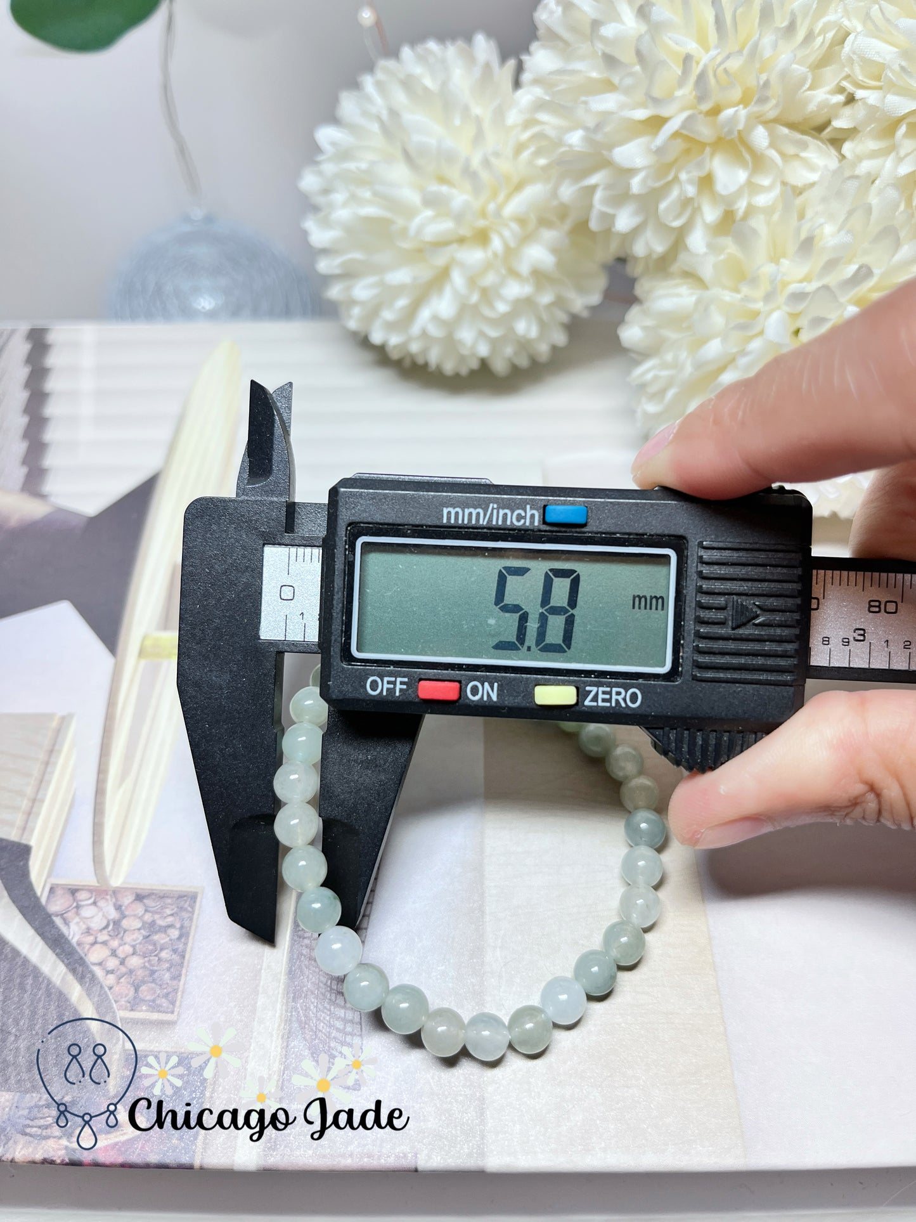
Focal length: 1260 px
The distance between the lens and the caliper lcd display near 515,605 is 7 inches.
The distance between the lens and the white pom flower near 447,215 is 8 inches.
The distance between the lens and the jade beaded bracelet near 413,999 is 7 inches.
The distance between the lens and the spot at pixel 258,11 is 10 inches.
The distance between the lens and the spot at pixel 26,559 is 8 inches.
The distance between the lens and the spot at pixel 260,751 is 7 inches.
